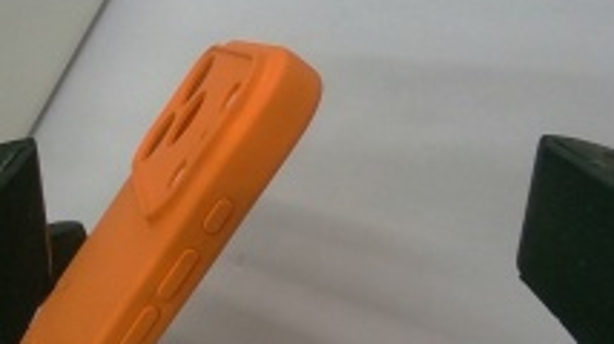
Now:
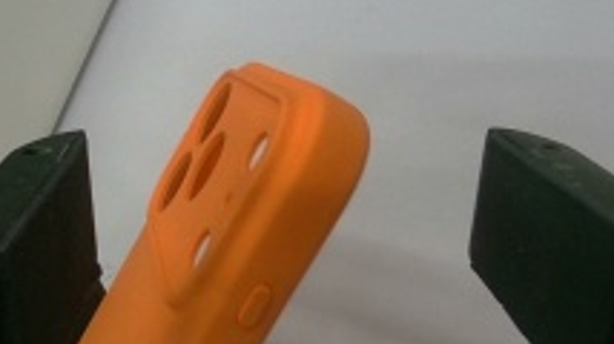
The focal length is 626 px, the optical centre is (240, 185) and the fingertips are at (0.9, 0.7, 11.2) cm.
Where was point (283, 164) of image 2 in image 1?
[250, 103]
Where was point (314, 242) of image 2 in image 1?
[271, 166]
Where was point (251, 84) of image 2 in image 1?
[231, 51]
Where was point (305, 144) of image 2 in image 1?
[270, 89]
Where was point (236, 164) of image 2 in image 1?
[212, 111]
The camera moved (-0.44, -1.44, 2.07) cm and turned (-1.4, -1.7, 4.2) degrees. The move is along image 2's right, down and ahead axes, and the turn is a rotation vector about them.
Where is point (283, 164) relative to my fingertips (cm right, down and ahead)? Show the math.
In image 1: (250, 103)
Lens distortion: small
With the camera's turn undone = (250, 103) rotated by (1.4, 1.7, -4.2) degrees = (262, 86)
Disparity in y = 86 - 164 = -78 px
Pixels from centre = 86 - 185 = -99 px
Depth = (focal length * move down - pixels from centre * move ahead) / disparity = (626 * (-1.44) - (-99) * 2.07) / (-78) = (-901.44 - (-204.93)) / (-78) = -696.51 / (-78) = 8.9 cm
Right of the camera = (x - centre x) * depth / focal length = (283 - 240) * 8.9 / 626 = 0.6 cm
Down from the camera = (y - centre y) * depth / focal length = (164 - 185) * 8.9 / 626 = -0.3 cm
Offset = (right, down, depth) - fingertips = (0.6, -0.3, 8.9) - (0.9, 0.7, 11.2) = (-0.3, -1.0, -2.3) cm
Between the fingers? maybe
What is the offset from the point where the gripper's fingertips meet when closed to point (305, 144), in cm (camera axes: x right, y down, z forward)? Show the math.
In image 1: (270, 89)
Lens distortion: small
With the camera's turn undone = (270, 89) rotated by (1.4, 1.7, -4.2) degrees = (281, 70)
Disparity in y = 70 - 144 = -74 px
Pixels from centre = 70 - 185 = -115 px
Depth = (focal length * move down - pixels from centre * move ahead) / disparity = (626 * (-1.44) - (-115) * 2.07) / (-74) = (-901.44 - (-238.05)) / (-74) = -663.39 / (-74) = 9.0 cm
Right of the camera = (x - centre x) * depth / focal length = (305 - 240) * 9.0 / 626 = 0.9 cm
Down from the camera = (y - centre y) * depth / focal length = (144 - 185) * 9.0 / 626 = -0.6 cm
Offset = (right, down, depth) - fingertips = (0.9, -0.6, 9.0) - (0.9, 0.7, 11.2) = (0.0, -1.3, -2.2) cm
Between the fingers? no
